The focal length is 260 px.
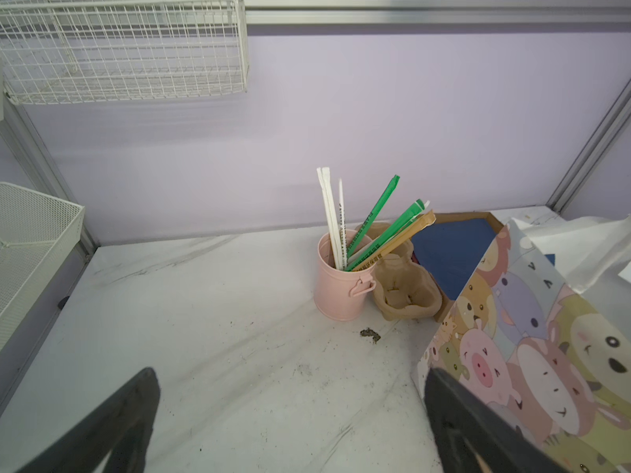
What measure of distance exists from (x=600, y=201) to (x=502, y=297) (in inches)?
28.24

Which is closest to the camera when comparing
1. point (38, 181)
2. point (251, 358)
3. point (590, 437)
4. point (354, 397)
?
point (590, 437)

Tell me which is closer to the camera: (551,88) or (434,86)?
(434,86)

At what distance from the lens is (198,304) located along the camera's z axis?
46.1 centimetres

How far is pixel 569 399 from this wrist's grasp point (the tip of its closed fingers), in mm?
191

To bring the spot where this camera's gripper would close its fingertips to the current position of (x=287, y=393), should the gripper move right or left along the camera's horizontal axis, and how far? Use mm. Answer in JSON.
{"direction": "left", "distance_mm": 32}

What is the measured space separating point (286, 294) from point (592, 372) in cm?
39.0

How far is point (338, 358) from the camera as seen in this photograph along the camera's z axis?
41.3 centimetres

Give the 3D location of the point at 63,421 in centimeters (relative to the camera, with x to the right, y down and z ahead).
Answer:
(-32.9, 22.6, 32.4)

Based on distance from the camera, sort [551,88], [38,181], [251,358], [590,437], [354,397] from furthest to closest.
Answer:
[551,88] → [38,181] → [251,358] → [354,397] → [590,437]

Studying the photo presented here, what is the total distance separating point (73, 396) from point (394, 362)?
459 mm

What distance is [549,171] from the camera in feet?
2.368

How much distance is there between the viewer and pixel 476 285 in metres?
0.263

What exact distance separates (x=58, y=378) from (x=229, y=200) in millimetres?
392

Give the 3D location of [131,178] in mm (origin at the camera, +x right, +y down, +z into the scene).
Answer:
(-374, -109, 511)

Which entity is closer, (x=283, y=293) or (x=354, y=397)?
(x=354, y=397)

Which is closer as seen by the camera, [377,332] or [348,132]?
[377,332]

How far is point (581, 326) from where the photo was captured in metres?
0.172

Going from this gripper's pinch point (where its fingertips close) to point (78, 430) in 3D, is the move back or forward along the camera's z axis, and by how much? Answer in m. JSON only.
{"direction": "back", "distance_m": 0.031}

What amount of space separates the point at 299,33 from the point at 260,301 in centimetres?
42.6

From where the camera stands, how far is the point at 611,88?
2.012 ft

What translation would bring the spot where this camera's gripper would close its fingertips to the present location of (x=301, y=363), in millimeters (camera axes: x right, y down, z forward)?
(-14, 129, 309)

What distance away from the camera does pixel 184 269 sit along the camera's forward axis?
1.703 ft

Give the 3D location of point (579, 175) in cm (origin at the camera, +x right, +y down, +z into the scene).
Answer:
(65.4, -14.3, 72.1)

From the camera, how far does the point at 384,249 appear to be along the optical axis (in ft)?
1.247

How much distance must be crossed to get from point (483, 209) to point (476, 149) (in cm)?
18.6

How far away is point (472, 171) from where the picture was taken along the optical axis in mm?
674
